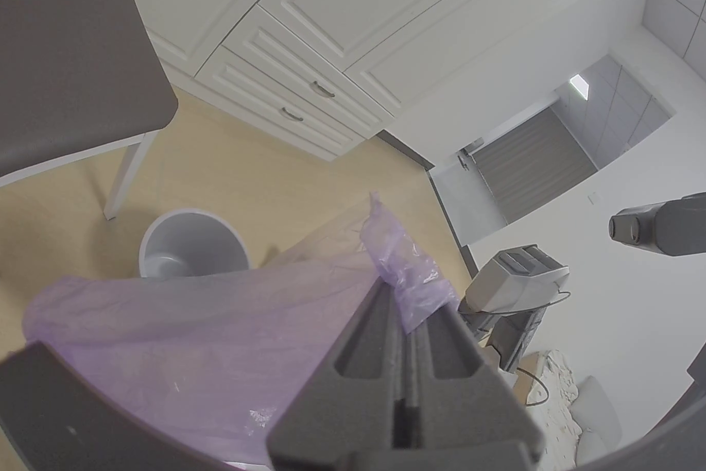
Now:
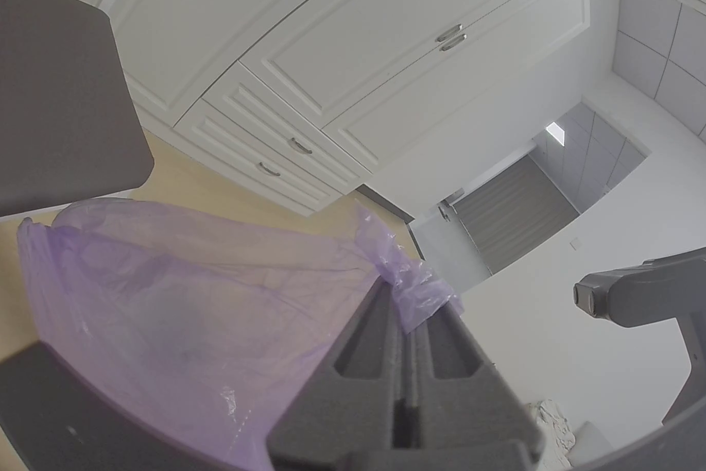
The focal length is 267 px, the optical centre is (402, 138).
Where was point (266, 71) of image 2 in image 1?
[286, 13]
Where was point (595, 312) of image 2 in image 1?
[638, 240]
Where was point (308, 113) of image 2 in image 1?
[330, 55]
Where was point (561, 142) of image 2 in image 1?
[584, 96]
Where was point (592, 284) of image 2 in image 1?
[634, 212]
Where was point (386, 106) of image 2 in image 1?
[410, 48]
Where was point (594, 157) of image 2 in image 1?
[617, 113]
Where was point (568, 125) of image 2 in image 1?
[592, 78]
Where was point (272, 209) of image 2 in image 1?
[296, 154]
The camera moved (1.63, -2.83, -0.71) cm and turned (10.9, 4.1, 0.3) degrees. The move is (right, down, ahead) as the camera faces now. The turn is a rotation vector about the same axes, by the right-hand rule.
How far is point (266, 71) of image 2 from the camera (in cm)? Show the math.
Same point in image 1: (286, 13)
Lens distortion: too large to triangulate
Depth by eye ≈ 76.8 cm
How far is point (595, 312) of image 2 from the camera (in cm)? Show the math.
Same point in image 1: (638, 240)
Lens distortion: too large to triangulate
Depth by eye ≈ 13.8 cm
